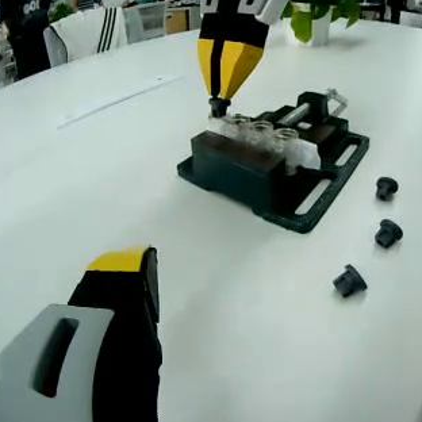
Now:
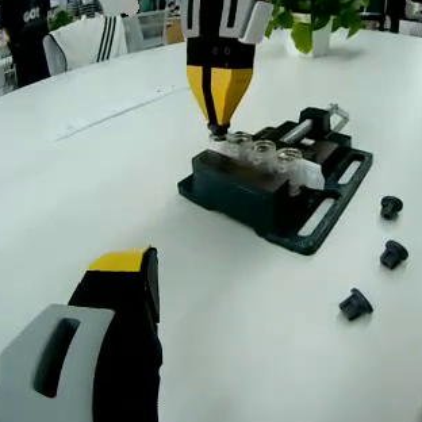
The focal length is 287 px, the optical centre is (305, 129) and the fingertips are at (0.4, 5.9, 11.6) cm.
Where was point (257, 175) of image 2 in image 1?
[255, 154]
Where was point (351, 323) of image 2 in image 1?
[345, 300]
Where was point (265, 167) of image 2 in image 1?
[263, 146]
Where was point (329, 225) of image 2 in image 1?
[325, 204]
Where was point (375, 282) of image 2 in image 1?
[370, 259]
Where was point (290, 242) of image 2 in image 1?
[286, 221]
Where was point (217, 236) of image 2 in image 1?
[215, 216]
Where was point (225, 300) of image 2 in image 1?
[222, 278]
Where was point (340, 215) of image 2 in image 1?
[336, 195]
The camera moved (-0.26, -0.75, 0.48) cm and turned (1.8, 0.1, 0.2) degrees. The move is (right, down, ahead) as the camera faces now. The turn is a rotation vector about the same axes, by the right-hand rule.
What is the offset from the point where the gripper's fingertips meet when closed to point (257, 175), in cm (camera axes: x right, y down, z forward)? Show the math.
Same point in image 1: (255, 154)
Lens distortion: small
Without the rotation = (255, 154) rotated by (-1.8, -0.1, -0.2) degrees = (254, 163)
Disparity in y = 163 − 175 = -12 px
Pixels from centre = 163 − 129 = 34 px
Depth = (focal length × move down − pixels from centre × move ahead) ÷ disparity = (287 × (-0.75) − 34 × 0.48) ÷ (-12) = (-215.25 − 16.32) ÷ (-12) = -231.57 ÷ (-12) = 19.3 cm
Right of the camera = (x − centre x) × depth ÷ focal length = (257 − 305) × 19.3 ÷ 287 = -3.2 cm
Down from the camera = (y − centre y) × depth ÷ focal length = (175 − 129) × 19.3 ÷ 287 = 3.1 cm
Offset = (right, down, depth) − fingertips = (-3.2, 3.1, 19.3) − (0.4, 5.9, 11.6) = (-3.6, -2.8, 7.7) cm
Is that point where the fingertips would close? no
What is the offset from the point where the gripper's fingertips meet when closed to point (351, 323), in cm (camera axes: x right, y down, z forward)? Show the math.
Same point in image 1: (345, 300)
Lens distortion: too large to triangulate
Depth ≈ 13.3 cm
Right of the camera ≈ 2.6 cm
Down from the camera ≈ 11.0 cm
Offset = (right, down, depth) − fingertips = (2.6, 11.0, 13.3) − (0.4, 5.9, 11.6) = (2.2, 5.1, 1.7) cm
Is that point where the fingertips would close? no
